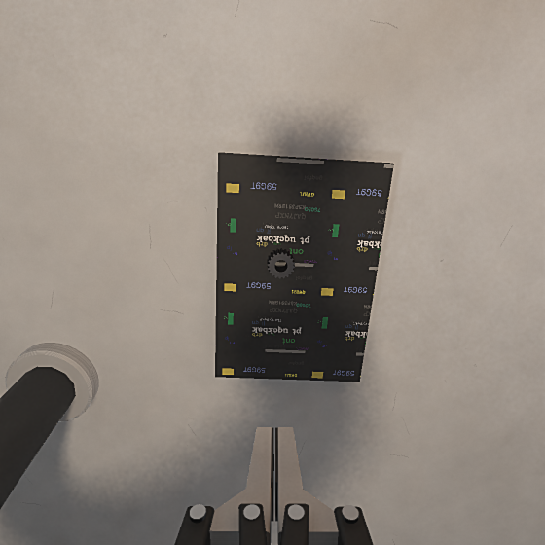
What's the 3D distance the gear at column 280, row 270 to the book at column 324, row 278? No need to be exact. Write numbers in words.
five centimetres
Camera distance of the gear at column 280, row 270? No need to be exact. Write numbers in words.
thirty-seven centimetres
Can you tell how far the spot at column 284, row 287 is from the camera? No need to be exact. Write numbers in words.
thirty-nine centimetres
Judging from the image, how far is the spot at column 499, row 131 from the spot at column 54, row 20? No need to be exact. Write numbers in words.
forty centimetres
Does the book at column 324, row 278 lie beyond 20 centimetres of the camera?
yes
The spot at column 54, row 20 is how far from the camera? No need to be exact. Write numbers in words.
thirty-one centimetres
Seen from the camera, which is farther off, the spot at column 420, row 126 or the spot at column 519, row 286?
the spot at column 519, row 286
